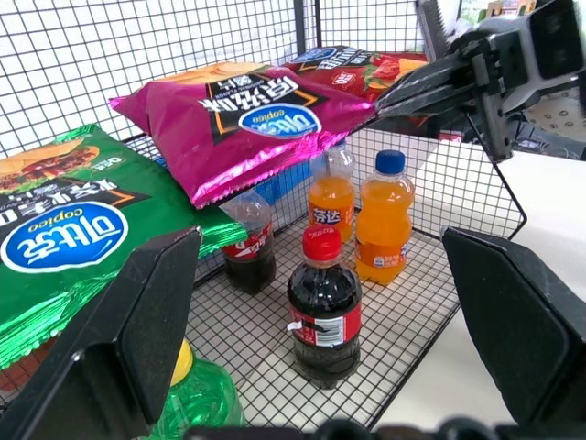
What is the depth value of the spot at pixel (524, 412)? 70 mm
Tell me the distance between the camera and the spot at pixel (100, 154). 250 mm
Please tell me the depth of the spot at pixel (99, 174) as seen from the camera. 221 mm
